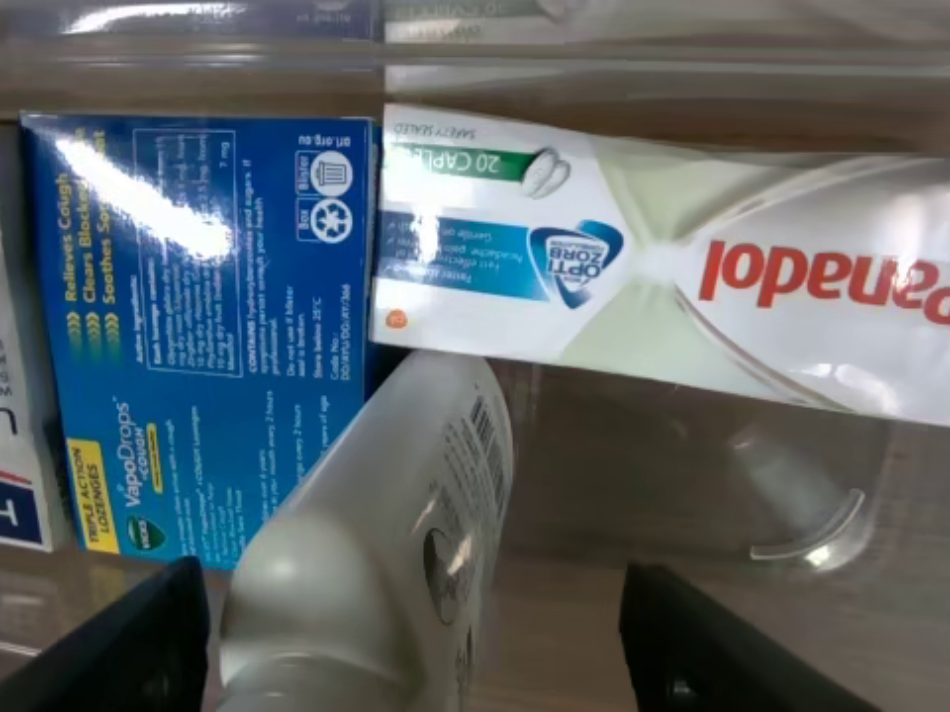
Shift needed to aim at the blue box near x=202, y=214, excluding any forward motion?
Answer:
Adjust 49 mm to the left and 41 mm up.
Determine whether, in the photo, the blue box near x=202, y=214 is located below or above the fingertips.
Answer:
The blue box near x=202, y=214 appears above the fingertips in the photo.
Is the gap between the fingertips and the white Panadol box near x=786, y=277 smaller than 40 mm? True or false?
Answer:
False.
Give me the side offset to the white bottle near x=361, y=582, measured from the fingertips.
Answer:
Looks like 9 mm to the left.
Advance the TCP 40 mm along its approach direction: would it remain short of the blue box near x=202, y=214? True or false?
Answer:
True.
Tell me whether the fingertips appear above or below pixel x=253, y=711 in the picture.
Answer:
In the picture, the fingertips are above pixel x=253, y=711.
